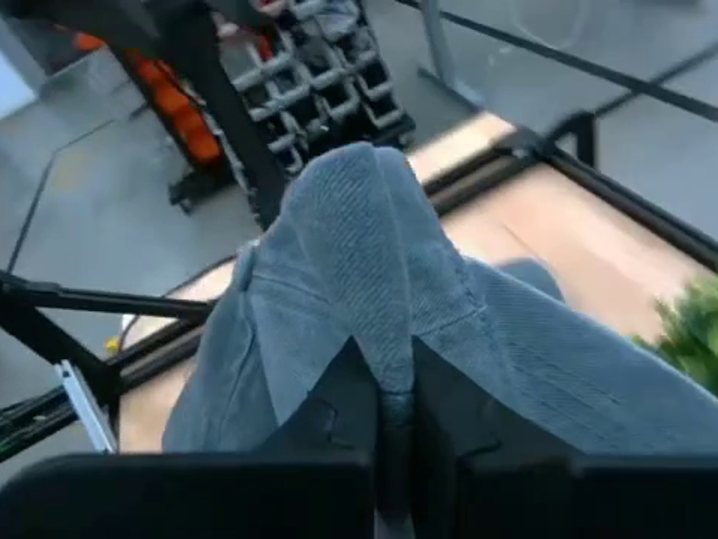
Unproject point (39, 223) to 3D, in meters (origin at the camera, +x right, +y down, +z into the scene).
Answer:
(-2.433, -0.348, 3.528)

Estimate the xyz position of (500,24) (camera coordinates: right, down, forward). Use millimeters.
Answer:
(899, -1564, 3131)

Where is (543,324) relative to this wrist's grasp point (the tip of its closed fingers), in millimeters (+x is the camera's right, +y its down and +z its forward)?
(38, -7, 4)

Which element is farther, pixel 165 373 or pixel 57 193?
pixel 57 193

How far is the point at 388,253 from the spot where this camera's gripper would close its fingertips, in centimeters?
2.5

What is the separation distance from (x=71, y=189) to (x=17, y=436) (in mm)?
3653

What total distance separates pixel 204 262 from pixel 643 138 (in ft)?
6.65

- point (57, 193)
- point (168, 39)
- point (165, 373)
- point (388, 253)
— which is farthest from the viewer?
point (57, 193)

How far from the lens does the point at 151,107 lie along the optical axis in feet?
8.31

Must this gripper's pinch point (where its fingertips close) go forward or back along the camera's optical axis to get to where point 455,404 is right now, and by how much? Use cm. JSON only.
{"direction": "back", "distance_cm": 3.8}

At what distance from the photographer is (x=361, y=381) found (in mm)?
80

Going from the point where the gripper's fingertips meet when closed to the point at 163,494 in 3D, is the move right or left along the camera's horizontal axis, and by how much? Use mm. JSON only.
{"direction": "left", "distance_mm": 19}

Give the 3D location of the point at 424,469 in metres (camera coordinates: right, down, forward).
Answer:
(0.010, 0.032, 0.077)

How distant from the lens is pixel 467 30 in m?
3.24

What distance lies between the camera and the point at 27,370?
94.43 inches

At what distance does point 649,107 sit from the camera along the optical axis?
2092 millimetres

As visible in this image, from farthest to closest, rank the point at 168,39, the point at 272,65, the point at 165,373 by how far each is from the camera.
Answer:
the point at 272,65 > the point at 165,373 > the point at 168,39

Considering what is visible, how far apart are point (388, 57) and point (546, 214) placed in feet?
10.18

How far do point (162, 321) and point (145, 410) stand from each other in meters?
0.16

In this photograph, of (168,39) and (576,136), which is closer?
(168,39)

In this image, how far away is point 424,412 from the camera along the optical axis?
0.07 m

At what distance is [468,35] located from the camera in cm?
319.3

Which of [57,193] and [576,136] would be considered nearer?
[576,136]

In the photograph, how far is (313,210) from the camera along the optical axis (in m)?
0.10

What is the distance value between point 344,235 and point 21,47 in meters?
6.25

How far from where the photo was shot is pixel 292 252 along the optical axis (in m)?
0.11

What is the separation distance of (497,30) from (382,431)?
3496 millimetres
